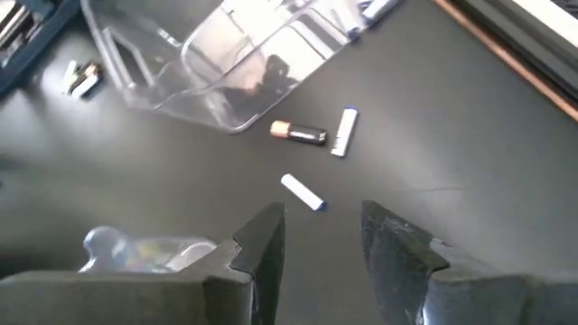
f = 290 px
If y increases upward from the bottom of the image, is the y of the white battery at <298, 189> minus the y of the Duracell battery at <305, 134> positive or negative?
A) negative B) positive
-> A)
Sorting the Duracell battery at <305, 134> and the white-and-blue battery at <374, 16> by pixel row counted from the top, smallest first, which ends up first in the list: the Duracell battery at <305, 134> or the white-and-blue battery at <374, 16>?
A) the white-and-blue battery B) the Duracell battery
-> A)
